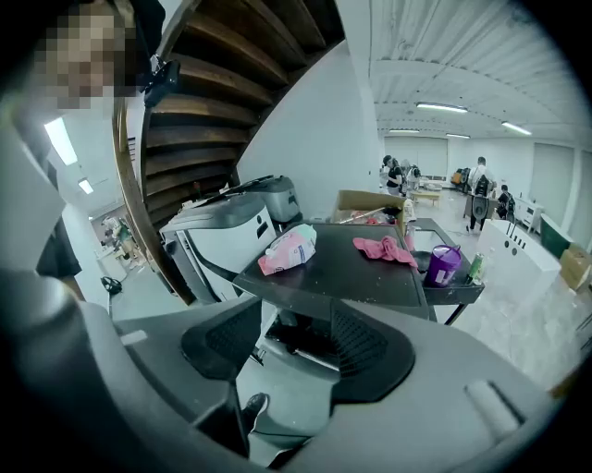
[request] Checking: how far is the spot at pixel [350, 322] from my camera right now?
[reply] 2.6 inches
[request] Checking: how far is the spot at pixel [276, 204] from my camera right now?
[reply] 49.4 inches
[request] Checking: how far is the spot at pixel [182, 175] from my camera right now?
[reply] 48.7 inches
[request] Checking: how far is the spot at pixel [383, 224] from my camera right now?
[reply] 25.4 inches
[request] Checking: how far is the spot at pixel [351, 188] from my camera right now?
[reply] 57.0 inches
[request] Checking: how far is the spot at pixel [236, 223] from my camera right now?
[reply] 25.4 inches
